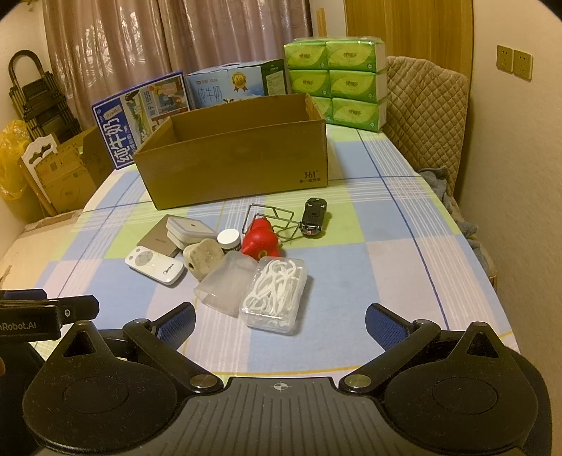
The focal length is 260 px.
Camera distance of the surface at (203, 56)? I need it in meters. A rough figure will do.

Depth: 1.26 meters.

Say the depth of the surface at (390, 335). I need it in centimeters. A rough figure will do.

The camera is 10 centimeters from the surface at (390, 335).

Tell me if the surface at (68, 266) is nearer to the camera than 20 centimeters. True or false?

False

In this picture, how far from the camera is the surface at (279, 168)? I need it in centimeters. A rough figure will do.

Its depth is about 43 centimeters.

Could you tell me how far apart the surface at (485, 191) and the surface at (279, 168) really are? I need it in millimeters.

830 millimeters

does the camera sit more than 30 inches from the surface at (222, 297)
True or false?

False

